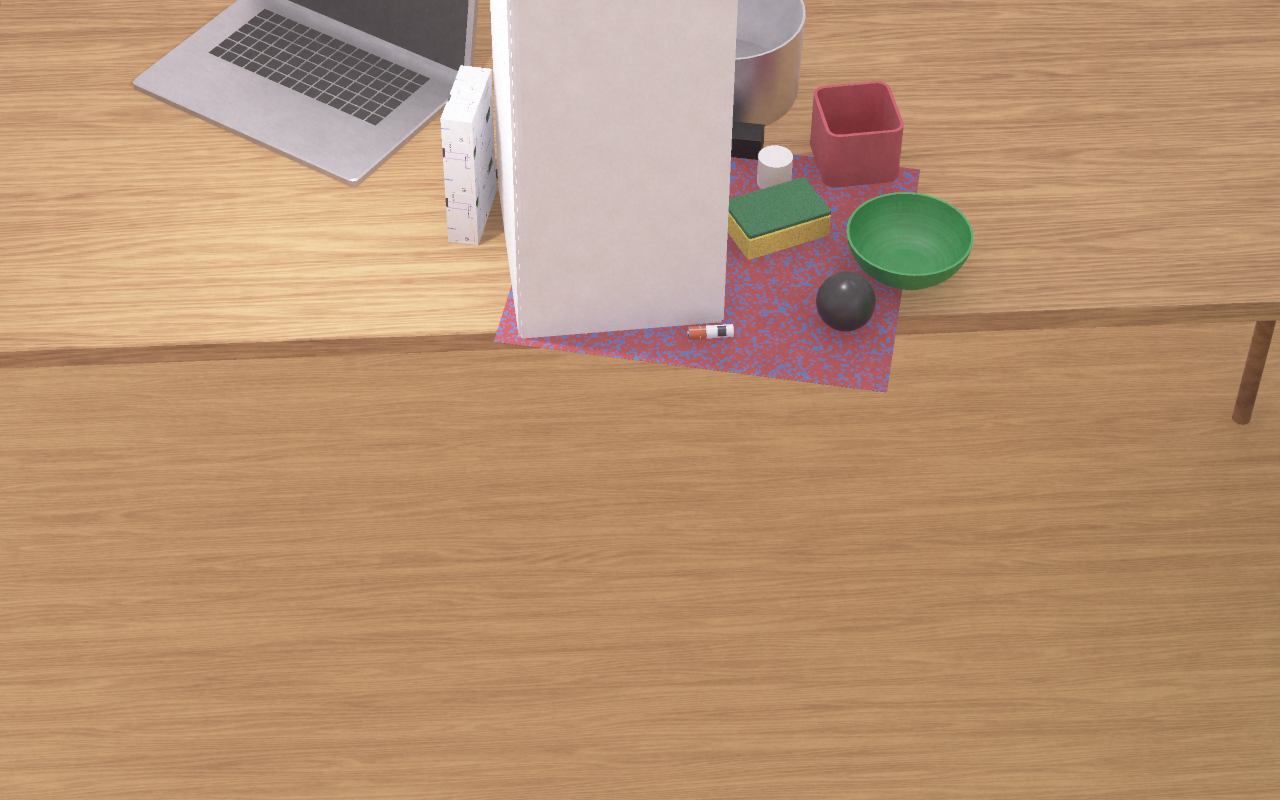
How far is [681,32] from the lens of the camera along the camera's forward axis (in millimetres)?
2458

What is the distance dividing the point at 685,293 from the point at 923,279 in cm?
26.8

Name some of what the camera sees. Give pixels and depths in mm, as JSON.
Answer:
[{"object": "cylinder", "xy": [774, 166], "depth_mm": 2883}, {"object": "box", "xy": [469, 154], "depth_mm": 2742}]

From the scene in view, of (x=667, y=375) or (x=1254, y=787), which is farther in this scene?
(x=667, y=375)

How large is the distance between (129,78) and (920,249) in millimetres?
1014

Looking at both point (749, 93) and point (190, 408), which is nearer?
point (749, 93)

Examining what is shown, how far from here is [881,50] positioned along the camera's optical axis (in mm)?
3110

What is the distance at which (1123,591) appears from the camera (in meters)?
3.52

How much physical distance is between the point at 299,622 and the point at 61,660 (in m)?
0.33

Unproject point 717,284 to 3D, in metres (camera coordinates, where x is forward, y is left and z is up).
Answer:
(2.708, -0.086, 0.128)

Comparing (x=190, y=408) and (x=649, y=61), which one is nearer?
(x=649, y=61)

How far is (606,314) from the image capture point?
2.72 metres

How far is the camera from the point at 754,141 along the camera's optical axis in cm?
293.3

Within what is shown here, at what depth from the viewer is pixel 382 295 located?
277.7 cm

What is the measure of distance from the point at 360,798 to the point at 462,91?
1028 mm

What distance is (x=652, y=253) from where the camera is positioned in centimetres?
266.3

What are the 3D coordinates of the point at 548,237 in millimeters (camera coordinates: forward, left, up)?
(2628, 98, 175)

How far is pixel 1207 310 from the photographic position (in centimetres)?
278.2
